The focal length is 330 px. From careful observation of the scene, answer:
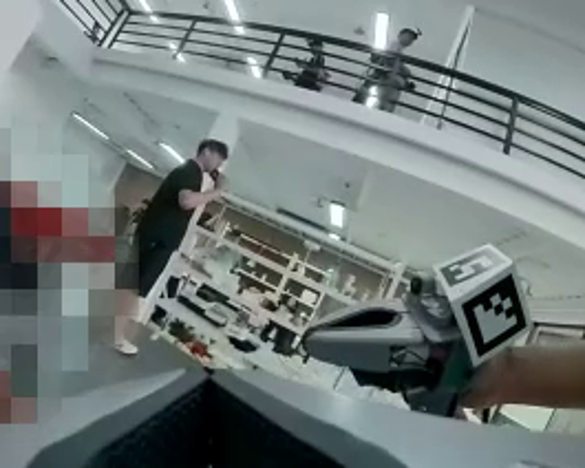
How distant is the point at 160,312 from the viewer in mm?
3406

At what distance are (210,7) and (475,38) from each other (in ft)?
17.733

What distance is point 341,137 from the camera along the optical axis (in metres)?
3.134

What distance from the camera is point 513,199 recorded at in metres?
2.895

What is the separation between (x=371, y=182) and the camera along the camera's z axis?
168.90 inches

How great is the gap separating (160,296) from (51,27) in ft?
11.520

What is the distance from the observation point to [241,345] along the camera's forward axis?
10.121 ft

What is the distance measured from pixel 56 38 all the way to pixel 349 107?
11.761 feet

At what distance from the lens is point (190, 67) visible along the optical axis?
3388mm

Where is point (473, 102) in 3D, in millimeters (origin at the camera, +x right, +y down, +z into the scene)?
(2036, -1389, 3467)

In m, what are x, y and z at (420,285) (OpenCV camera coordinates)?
(0.128, 0.052, 0.335)

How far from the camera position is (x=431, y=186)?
3111mm

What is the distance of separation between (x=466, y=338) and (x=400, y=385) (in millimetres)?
80

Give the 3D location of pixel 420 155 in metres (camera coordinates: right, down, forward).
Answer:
(1.185, -0.697, 3.034)

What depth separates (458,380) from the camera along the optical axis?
0.277m

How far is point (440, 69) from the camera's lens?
11.086 ft
